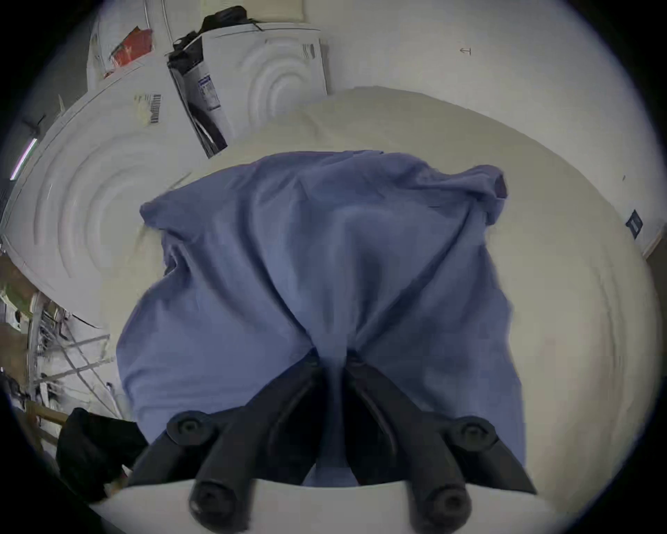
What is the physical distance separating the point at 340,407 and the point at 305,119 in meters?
0.460

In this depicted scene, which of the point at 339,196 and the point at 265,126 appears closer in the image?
the point at 339,196

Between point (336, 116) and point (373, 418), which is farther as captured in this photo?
point (336, 116)

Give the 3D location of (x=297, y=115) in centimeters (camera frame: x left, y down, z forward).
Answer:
(8.5, -35.2, 36.3)

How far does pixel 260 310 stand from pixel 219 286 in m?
0.051

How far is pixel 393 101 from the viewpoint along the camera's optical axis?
0.381m

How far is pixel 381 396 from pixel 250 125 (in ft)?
2.169

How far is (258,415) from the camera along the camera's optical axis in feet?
0.170

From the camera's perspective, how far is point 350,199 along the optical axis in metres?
0.172

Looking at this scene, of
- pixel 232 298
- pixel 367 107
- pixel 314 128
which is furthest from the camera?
pixel 367 107

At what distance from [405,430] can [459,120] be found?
1.664ft

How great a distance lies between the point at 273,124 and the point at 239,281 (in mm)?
386

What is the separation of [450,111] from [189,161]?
0.662 meters

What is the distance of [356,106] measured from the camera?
0.360m

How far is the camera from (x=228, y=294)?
0.156 metres

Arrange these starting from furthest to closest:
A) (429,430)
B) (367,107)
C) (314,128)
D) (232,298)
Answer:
(367,107) > (314,128) > (232,298) > (429,430)

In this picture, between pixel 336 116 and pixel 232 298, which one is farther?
pixel 336 116

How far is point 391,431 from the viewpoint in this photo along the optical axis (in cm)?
4.6

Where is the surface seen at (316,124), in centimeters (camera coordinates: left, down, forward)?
(3.3, -26.5, 30.1)

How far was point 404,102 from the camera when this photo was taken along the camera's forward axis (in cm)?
37.7

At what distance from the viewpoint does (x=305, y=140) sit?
26.2 cm

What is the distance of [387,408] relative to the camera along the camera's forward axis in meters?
0.057

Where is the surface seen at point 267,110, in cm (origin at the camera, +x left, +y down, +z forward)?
(20.9, -49.5, 46.6)
